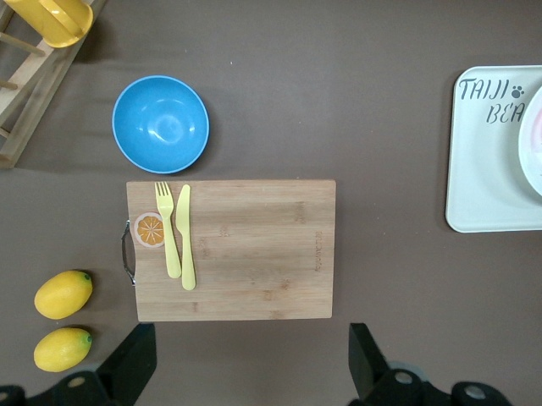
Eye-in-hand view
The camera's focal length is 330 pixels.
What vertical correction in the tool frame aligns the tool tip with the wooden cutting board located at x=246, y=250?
down by 4.2 cm
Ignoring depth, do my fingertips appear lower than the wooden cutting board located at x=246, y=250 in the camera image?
yes
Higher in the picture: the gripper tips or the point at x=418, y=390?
the gripper tips
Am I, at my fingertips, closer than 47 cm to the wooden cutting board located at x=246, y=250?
yes
